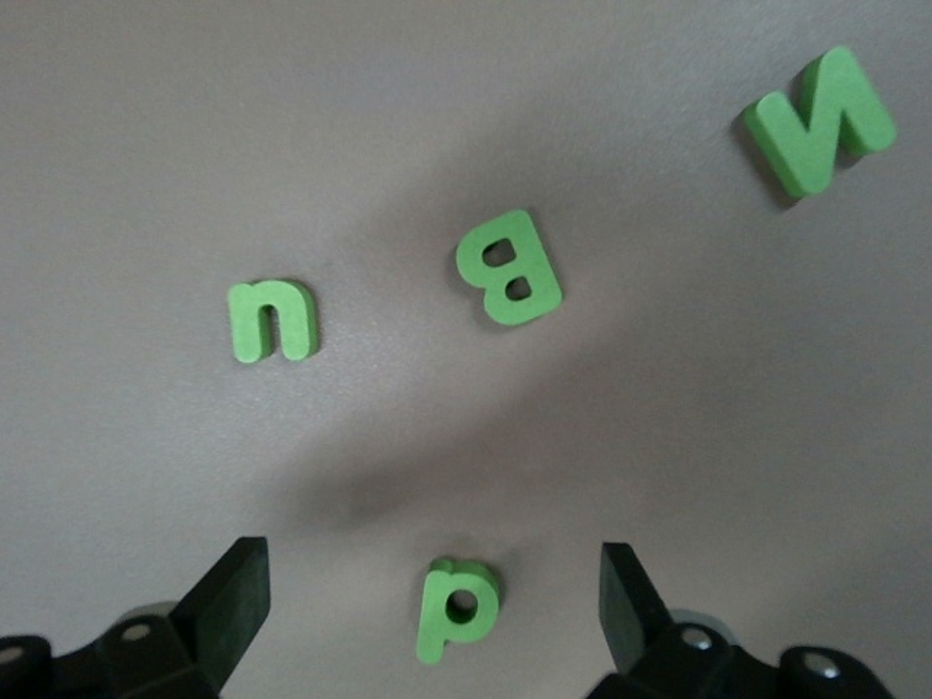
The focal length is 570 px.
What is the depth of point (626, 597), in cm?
12.2
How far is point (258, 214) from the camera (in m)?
0.17
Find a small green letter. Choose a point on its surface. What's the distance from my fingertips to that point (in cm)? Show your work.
Where the fingertips would meet: pixel (435, 569), depth ≈ 16.4 cm
Small green letter: pixel (513, 226), depth ≈ 16.3 cm
Forward = object depth - fingertip depth = 16.3 - 16.4 = -0.1 cm
Right of the fingertips ≈ 2.3 cm
Down from the fingertips ≈ -9.9 cm
Straight-line distance = sqrt(forward^2 + right^2 + down^2) = sqrt((-0.1)^2 + 2.3^2 + (-9.9)^2) = 10.2 cm
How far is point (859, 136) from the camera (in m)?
0.16
